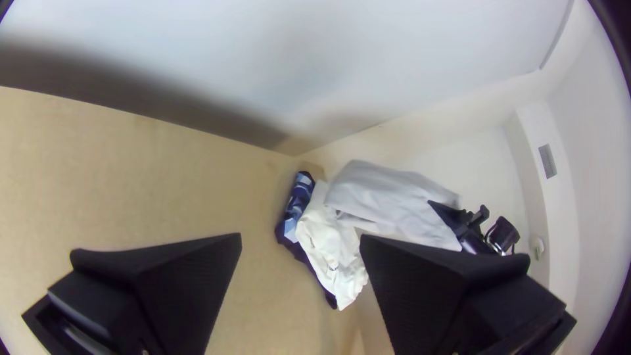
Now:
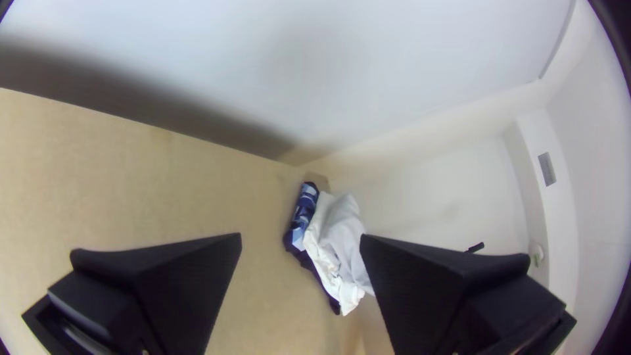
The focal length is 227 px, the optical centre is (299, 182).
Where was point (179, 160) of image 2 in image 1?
[164, 149]
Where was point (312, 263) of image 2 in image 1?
[306, 255]
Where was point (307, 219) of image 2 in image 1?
[301, 209]
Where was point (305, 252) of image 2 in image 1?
[298, 243]
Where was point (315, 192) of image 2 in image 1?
[310, 182]
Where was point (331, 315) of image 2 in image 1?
[327, 309]
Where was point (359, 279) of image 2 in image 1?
[356, 272]
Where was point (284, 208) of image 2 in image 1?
[277, 198]
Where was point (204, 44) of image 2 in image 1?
[192, 30]
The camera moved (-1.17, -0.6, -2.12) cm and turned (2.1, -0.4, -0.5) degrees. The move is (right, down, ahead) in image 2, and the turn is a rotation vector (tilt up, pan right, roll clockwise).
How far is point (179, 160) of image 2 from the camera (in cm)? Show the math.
Match in image 1: (164, 149)
Lens distortion: too large to triangulate
Estimated depth: about 32.1 cm
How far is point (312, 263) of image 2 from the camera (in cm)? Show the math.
Match in image 1: (306, 255)
Lens distortion: small
With the camera's turn undone = (306, 255) rotated by (-2.1, 0.4, 0.5) degrees = (307, 264)
Shift in x = 307 - 312 = -5 px, too small to triangulate
Estimated depth: about 50.5 cm
